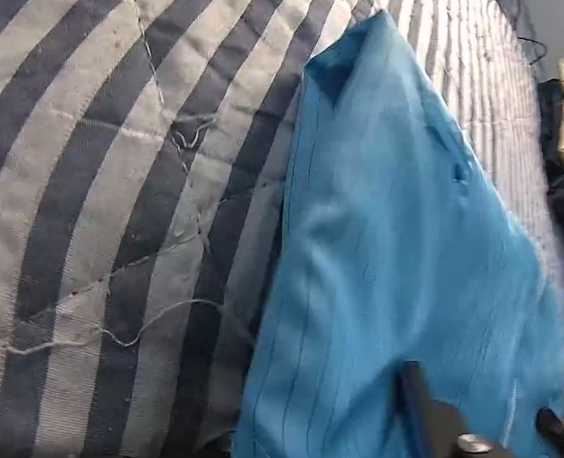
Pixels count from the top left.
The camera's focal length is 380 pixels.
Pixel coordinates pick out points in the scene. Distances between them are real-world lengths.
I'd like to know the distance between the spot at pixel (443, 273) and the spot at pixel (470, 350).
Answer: 4.4 cm
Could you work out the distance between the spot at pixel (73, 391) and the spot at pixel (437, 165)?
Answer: 14.6 cm
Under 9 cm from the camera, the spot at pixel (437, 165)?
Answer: nope
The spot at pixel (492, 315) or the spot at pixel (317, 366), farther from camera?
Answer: the spot at pixel (492, 315)
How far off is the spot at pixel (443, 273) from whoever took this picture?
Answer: 14.5 cm
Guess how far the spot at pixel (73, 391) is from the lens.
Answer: 7.2 cm
